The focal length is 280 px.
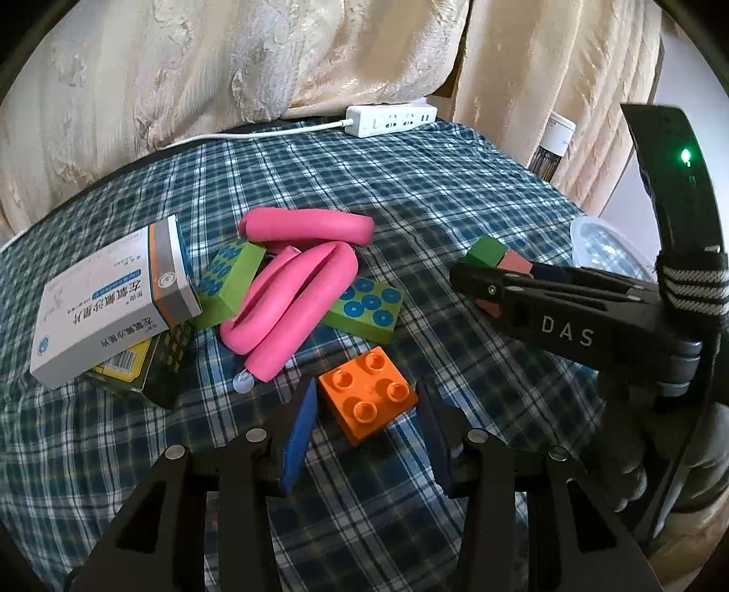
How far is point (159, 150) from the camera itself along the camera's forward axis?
0.293m

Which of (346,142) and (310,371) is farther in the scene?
(346,142)

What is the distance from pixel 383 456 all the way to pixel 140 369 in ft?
0.373

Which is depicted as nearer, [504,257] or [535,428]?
[535,428]

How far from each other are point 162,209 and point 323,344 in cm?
21.8

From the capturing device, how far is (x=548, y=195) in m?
0.316

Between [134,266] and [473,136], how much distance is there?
20.87 inches

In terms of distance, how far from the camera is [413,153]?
12.58 inches

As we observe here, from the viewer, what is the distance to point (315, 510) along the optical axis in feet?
0.309

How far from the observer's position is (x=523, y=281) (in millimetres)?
108

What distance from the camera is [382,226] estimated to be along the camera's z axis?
210 millimetres

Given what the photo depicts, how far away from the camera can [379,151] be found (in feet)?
1.015

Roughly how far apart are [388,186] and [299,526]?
26.9cm

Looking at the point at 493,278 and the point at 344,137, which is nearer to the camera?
the point at 493,278

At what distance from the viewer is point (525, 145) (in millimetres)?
452

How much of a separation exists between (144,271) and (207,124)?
1.193ft

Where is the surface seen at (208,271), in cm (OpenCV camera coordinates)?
(-8.7, -2.1, 13.8)

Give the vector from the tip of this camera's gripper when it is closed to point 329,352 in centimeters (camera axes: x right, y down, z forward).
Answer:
(-1.9, -1.2, 1.1)

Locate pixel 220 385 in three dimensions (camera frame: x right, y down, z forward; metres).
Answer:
(-0.072, 0.038, 0.122)

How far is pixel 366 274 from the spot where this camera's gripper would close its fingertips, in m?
0.073

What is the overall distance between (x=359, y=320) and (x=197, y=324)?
86 mm

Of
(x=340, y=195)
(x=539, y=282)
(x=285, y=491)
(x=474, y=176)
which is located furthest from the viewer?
(x=474, y=176)

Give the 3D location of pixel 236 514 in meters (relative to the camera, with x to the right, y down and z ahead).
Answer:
(-0.029, 0.046, 0.046)

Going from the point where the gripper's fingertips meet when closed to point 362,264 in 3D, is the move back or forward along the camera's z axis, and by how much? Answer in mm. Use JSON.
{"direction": "forward", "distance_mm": 51}

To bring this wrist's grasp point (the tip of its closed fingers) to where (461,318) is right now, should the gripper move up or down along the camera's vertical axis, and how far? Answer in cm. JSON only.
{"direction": "up", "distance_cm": 2.9}

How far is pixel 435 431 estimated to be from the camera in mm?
85

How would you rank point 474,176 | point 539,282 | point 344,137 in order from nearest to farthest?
point 539,282, point 474,176, point 344,137
